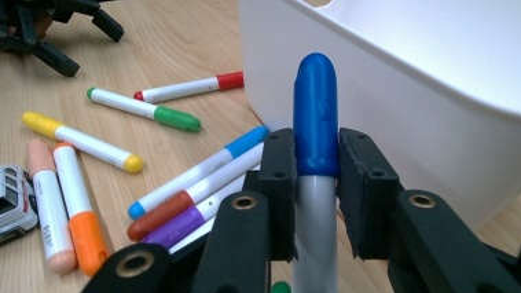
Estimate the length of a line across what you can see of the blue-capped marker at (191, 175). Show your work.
True size: about 13.1 cm
Edges: (130, 214), (266, 129)
Apparent size = sqrt((266 - 130)^2 + (214 - 129)^2) = 160 px
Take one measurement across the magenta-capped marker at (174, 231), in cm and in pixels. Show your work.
True size: about 1.6 cm
Edges: (168, 221), (180, 240)
Apparent size = sqrt((180 - 168)^2 + (240 - 221)^2) = 22 px
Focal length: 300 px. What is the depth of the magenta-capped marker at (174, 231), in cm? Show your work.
Depth = focal length * true size / apparent size = 300 * 1.6 / 22 = 21.8 cm
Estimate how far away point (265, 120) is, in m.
0.290
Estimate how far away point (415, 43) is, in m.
0.313
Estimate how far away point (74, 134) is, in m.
0.263
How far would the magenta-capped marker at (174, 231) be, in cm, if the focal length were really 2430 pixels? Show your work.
Depth = focal length * true size / apparent size = 2430 * 1.6 / 22 = 176.7 cm
